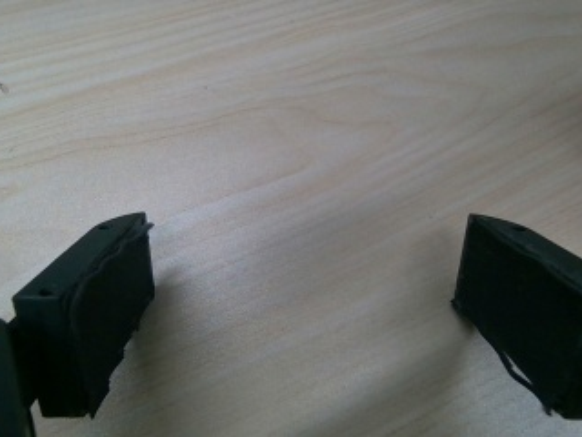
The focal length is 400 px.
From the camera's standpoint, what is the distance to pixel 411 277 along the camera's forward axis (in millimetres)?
107

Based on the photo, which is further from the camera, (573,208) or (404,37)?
(404,37)

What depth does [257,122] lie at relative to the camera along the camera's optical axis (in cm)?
13.0

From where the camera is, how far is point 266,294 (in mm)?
103

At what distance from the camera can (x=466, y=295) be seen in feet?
0.301

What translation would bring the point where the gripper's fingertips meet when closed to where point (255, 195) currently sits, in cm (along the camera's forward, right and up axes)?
(0.3, -1.5, 1.4)

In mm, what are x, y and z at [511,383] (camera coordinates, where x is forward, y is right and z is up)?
(95, 52, -39)

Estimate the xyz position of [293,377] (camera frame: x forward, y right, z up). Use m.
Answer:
(0.094, 0.001, -0.038)

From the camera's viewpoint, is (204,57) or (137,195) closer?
(137,195)

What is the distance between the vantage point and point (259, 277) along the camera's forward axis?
0.344 ft

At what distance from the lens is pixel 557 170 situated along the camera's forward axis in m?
0.124

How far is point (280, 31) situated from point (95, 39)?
71 mm

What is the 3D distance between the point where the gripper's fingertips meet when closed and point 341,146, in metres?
0.035

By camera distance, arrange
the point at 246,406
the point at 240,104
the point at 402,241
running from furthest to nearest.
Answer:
the point at 240,104, the point at 402,241, the point at 246,406

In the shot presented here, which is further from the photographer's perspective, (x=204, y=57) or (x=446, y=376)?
(x=204, y=57)

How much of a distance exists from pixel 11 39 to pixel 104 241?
0.409 feet

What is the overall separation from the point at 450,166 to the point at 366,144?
0.026m

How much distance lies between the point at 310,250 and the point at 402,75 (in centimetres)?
7.6

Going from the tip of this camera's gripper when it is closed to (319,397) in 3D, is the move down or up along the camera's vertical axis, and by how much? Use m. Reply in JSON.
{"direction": "down", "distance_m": 0.034}

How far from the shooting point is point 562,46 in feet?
0.499

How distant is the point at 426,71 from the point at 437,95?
0.46 inches

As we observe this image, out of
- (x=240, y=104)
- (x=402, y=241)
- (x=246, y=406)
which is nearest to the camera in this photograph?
(x=246, y=406)

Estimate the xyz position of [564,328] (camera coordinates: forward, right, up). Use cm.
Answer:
(6.5, 4.4, -1.8)

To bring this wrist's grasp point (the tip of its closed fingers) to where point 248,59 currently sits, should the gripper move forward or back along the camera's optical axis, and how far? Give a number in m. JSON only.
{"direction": "forward", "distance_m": 0.030}

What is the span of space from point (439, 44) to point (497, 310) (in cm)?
11.1

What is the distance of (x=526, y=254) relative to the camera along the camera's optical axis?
0.073 metres

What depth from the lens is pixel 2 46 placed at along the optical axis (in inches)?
5.64
